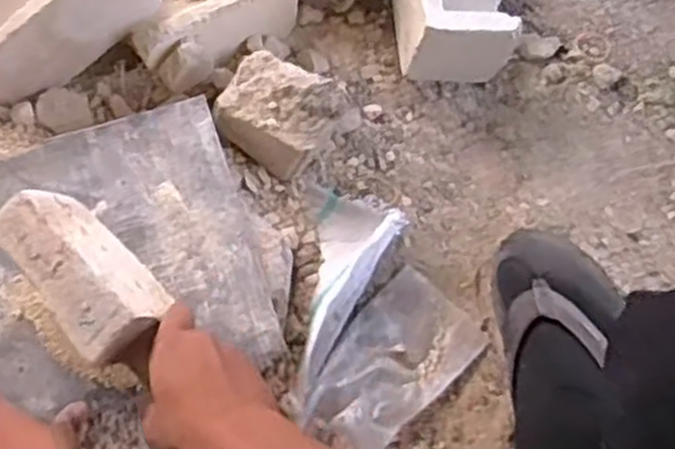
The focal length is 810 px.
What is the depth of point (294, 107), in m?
0.732
